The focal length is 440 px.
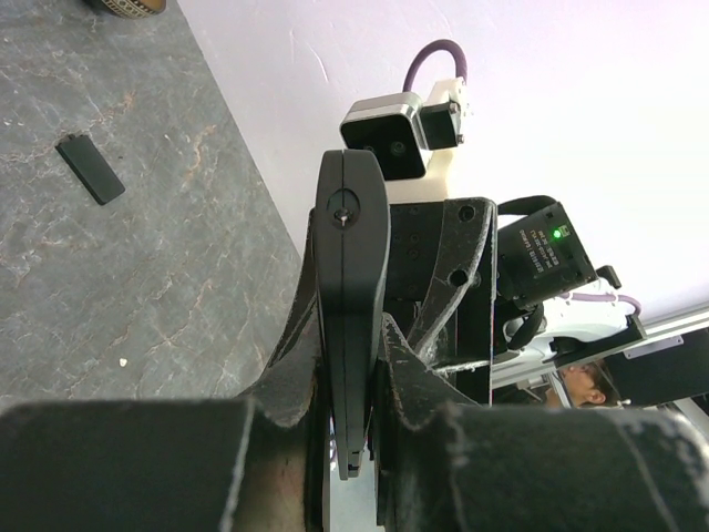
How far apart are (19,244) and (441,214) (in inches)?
11.01

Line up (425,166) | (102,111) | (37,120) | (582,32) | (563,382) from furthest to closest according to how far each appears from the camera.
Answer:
(563,382) → (582,32) → (102,111) → (37,120) → (425,166)

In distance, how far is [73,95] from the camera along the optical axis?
38.6cm

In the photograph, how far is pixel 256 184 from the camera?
2.360ft

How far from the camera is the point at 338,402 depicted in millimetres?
102

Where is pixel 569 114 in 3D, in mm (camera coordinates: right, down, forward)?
(345, -252, 713)

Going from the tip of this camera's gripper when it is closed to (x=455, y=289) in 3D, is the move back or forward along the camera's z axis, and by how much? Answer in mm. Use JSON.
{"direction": "forward", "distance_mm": 37}

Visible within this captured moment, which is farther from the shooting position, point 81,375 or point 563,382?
point 563,382

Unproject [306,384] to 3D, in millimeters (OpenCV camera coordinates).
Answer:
(-11, 24, 89)

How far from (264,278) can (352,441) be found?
0.526 meters

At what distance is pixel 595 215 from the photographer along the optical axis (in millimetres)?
764

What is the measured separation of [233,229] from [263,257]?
0.242 ft

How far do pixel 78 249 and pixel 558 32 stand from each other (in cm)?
72.2

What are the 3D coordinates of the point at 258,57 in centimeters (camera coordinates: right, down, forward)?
(-17.1, -35.0, 71.9)

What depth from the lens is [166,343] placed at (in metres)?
0.388

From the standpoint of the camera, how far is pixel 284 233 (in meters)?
0.756

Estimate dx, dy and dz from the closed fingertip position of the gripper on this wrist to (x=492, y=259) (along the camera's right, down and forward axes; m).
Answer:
(0.064, -0.023, 0.055)

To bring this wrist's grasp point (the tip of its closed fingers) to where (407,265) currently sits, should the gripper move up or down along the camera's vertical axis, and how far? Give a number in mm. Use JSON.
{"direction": "up", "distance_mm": 20}

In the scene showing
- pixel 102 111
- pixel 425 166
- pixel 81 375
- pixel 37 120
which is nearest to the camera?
pixel 425 166

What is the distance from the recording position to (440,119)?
0.734ft

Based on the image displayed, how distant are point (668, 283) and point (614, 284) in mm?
412

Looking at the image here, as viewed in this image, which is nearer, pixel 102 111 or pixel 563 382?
pixel 102 111

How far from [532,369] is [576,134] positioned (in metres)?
0.440

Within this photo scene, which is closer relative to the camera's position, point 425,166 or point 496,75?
point 425,166

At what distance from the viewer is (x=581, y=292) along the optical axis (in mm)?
440

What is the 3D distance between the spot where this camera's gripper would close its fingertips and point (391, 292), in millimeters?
82

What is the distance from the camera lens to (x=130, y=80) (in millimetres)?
478
